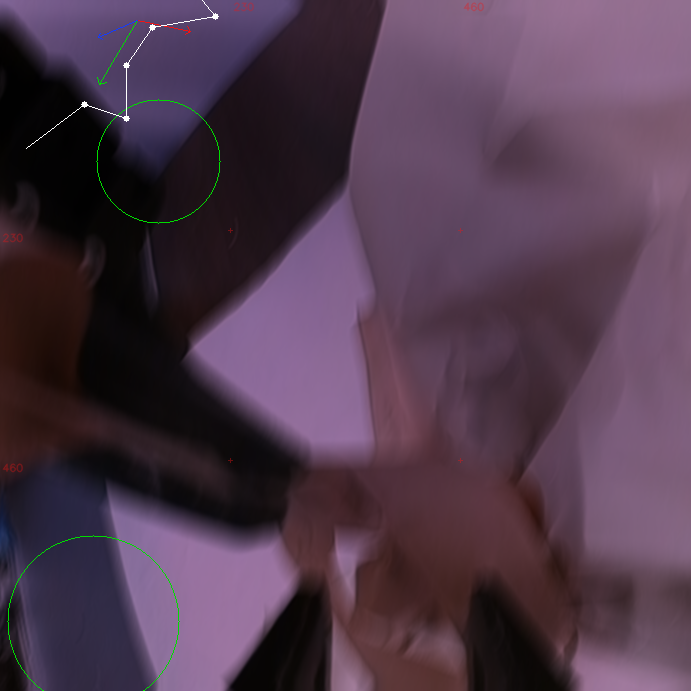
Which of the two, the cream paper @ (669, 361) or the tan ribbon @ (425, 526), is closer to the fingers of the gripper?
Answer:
tan ribbon
